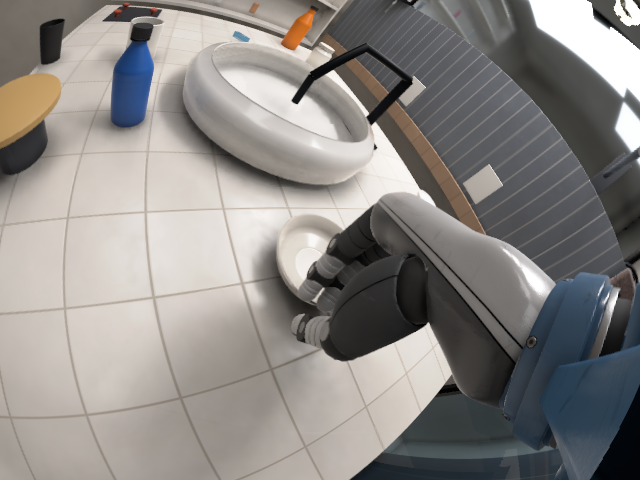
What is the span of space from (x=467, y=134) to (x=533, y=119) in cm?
29.3

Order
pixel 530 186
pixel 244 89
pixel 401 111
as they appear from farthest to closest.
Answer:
1. pixel 401 111
2. pixel 530 186
3. pixel 244 89

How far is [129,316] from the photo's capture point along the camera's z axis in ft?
0.568

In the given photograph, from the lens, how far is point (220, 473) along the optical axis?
0.141 metres

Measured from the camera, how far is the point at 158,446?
0.415 feet

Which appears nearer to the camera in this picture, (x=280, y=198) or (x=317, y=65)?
(x=280, y=198)

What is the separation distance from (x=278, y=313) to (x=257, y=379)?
0.263 ft

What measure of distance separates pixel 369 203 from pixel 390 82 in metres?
0.937

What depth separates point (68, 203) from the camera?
16.8cm

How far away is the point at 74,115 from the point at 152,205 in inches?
9.17

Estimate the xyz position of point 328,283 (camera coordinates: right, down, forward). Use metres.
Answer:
(0.008, 0.041, 0.230)

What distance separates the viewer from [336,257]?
214mm

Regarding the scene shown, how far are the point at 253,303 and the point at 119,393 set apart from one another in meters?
0.174

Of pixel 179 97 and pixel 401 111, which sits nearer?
pixel 179 97

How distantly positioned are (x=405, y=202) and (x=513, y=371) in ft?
0.345

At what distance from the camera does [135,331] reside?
17.1 centimetres

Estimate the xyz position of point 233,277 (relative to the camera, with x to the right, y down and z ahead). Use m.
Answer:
(-0.096, 0.042, 0.259)

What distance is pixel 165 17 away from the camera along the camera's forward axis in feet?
1.506

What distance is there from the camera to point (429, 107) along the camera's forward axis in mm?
902

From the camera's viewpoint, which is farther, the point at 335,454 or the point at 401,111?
the point at 401,111

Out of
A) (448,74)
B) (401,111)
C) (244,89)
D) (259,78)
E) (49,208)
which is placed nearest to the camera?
(49,208)

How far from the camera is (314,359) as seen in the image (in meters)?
0.263

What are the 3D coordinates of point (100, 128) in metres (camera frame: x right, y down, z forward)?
(-0.315, -0.160, 0.223)
